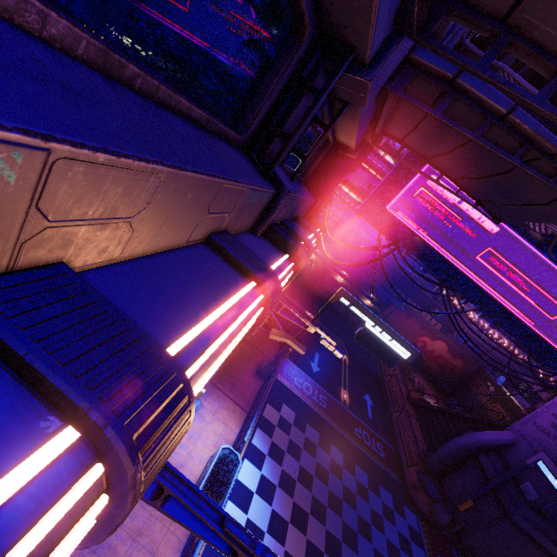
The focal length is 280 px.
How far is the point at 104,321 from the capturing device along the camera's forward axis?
116 cm

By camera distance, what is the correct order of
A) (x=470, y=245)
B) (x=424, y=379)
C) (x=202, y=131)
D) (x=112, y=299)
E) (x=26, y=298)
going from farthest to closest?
(x=424, y=379)
(x=470, y=245)
(x=202, y=131)
(x=112, y=299)
(x=26, y=298)

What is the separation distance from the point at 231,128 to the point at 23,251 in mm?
2376

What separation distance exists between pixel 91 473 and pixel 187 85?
2.47 m

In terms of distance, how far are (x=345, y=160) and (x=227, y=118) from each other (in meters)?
6.30

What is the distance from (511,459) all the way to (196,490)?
23700mm

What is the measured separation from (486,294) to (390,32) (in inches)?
567

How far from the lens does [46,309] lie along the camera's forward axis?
104cm

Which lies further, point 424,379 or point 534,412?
point 424,379

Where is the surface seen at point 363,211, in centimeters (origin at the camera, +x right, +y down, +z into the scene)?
(433, -344, 1422)

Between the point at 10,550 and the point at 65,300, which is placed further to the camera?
the point at 65,300

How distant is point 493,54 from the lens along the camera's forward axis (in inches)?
105

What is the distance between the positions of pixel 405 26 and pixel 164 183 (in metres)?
3.01

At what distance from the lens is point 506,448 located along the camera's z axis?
60.1 ft

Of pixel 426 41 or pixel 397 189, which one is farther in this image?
pixel 397 189

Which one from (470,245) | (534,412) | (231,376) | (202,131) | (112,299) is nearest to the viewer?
(112,299)

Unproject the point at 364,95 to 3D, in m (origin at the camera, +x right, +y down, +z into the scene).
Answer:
(1.10, -2.36, 3.59)

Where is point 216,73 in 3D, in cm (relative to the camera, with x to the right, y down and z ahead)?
(-52, -171, 232)

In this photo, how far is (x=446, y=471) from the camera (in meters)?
20.0

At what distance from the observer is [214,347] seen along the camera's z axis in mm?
1661

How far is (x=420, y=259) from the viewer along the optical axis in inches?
558

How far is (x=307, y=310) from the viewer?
99.0 ft

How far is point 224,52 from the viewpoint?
224 cm
